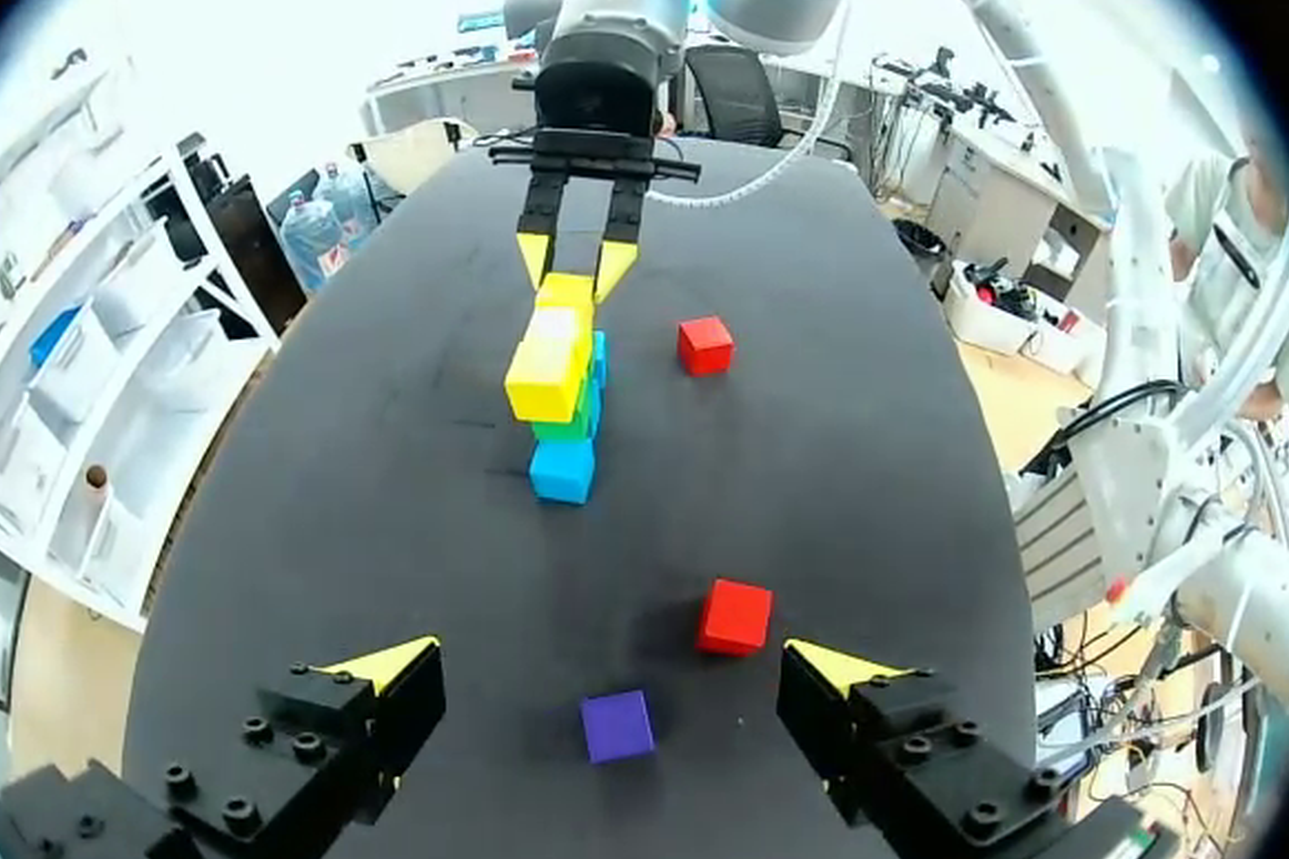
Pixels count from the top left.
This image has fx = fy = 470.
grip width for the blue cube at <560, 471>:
3.7 cm
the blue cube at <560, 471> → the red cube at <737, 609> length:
12.2 cm
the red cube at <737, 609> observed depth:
21.8 cm
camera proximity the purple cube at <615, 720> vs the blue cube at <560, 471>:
The purple cube
